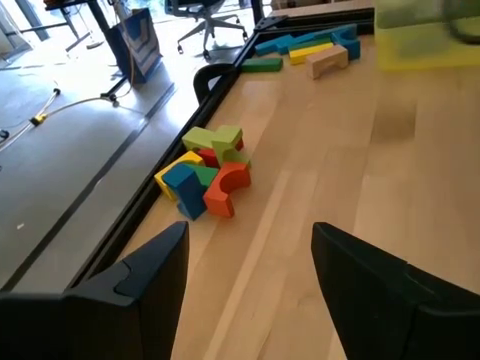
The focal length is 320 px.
If the image were flipped only top to bottom, which side of the green block located at (x=255, y=65) would the blue block located at (x=180, y=178) be on, left or right?
(1) left
(2) right
(1) left
Using screen coordinates where y increases downward, is the dy needed to move a cursor from the green block located at (x=255, y=65) to the red block located at (x=231, y=180) negative or positive?
(1) negative
(2) positive
(2) positive
A pointer held at the green block located at (x=255, y=65) should indicate the blue block located at (x=180, y=178). Which way in the image does it aim horizontally, left or right?
(1) right
(2) left
(2) left
With pixel rows counted downward from the top edge, which has the smaller row number, the red block located at (x=231, y=180) or the yellow block located at (x=300, y=54)?
(1) the red block
(2) the yellow block
(2) the yellow block
